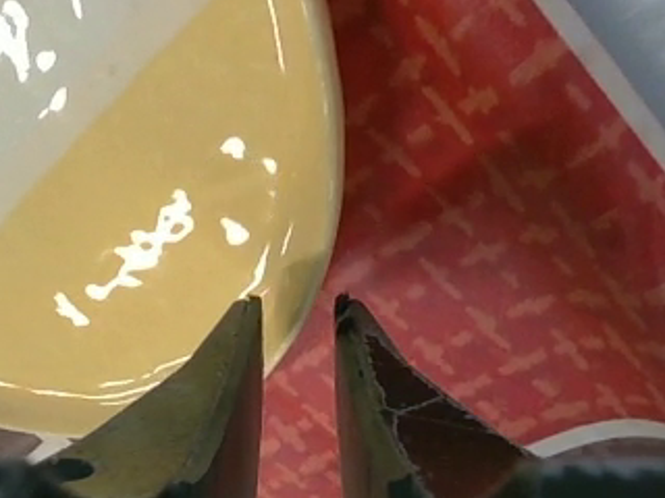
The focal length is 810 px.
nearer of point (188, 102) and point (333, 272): point (188, 102)
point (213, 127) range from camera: 13.9 cm
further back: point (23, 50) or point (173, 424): point (23, 50)
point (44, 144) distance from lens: 15.6 cm
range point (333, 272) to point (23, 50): 7.2 cm
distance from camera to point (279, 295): 15.6 cm
